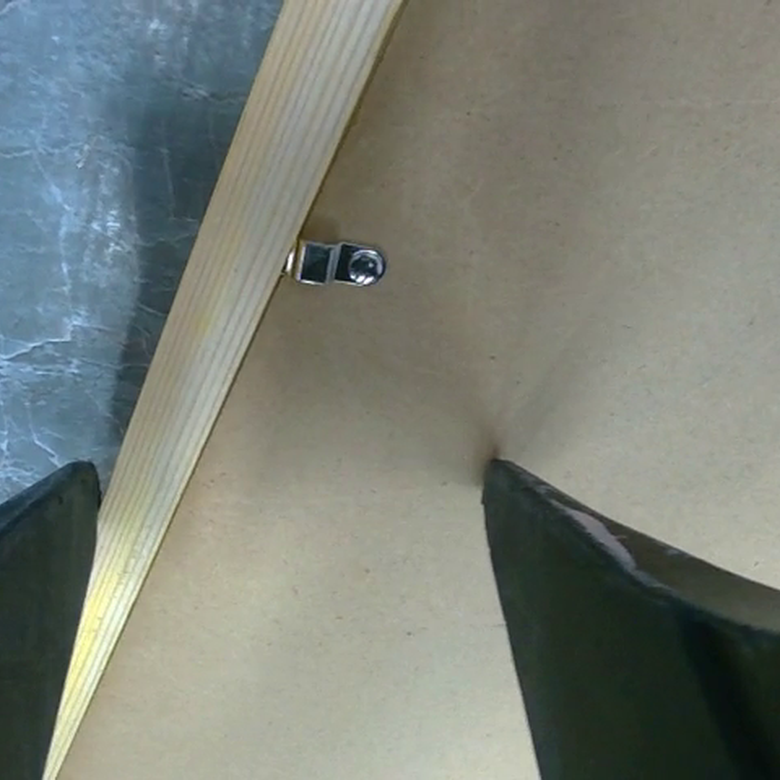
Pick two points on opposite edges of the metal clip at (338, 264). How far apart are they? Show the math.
Real size ~ 1.9 cm
Endpoints: (287, 262), (386, 266)
Size in the image = sqrt((386 - 287)**2 + (266 - 262)**2) = 99 px
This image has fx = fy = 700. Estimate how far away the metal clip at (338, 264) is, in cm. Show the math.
Depth = focal length * real size / size in the image = 700 * 1.9 / 99 = 13.4 cm
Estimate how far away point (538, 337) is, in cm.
14.1
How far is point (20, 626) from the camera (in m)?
0.105
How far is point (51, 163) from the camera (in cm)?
12.9
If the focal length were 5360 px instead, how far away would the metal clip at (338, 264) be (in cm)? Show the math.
Depth = focal length * real size / size in the image = 5360 * 1.9 / 99 = 102.9 cm
